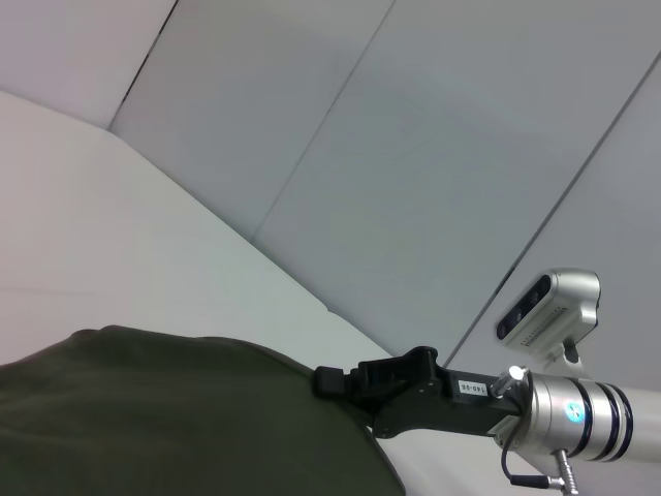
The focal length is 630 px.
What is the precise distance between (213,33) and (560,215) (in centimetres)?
64.8

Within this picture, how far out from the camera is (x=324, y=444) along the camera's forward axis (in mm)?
452

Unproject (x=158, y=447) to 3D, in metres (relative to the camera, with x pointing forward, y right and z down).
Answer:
(0.366, -0.095, 0.113)

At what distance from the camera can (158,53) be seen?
1127 mm

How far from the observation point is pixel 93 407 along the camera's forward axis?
1.211ft

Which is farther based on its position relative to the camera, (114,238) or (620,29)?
(620,29)

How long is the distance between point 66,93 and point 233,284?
0.52 meters

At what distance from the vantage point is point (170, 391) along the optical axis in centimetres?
41.6

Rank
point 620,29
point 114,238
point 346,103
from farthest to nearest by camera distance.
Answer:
point 346,103 → point 620,29 → point 114,238

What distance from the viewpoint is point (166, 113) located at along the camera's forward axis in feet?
3.67

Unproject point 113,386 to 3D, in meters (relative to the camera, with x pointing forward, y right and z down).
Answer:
(0.395, -0.131, 0.084)

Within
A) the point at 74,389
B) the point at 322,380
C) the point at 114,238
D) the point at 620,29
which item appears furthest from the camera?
the point at 620,29

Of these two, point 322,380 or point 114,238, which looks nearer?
point 322,380

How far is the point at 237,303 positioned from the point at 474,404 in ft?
1.15

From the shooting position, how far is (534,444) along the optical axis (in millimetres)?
449

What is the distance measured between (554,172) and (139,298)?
565mm

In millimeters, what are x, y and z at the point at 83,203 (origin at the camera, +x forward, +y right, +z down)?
(739, -280, -58)

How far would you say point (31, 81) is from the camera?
1.00 metres

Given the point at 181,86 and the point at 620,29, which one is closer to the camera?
the point at 620,29

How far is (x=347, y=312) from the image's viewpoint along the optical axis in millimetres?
956

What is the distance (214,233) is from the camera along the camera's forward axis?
96.2cm

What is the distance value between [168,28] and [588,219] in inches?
30.28

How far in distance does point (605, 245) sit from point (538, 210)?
3.72 inches
